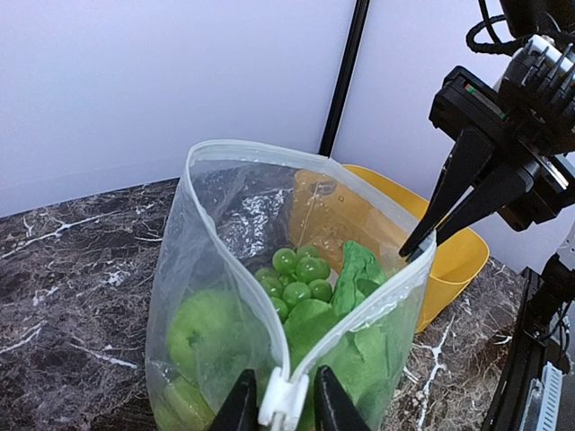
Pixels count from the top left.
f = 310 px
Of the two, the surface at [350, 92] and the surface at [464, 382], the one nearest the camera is the surface at [464, 382].
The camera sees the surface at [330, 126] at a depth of 38.6 inches.
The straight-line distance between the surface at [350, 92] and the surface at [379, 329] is 37.3 inches.
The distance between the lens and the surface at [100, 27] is 16.0 inches.
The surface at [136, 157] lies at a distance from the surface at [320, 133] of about 23.6 inches.
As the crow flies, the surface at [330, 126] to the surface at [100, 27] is 29.5 inches.
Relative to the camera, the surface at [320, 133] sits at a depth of 38.5 inches.
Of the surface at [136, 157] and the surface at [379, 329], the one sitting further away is the surface at [136, 157].
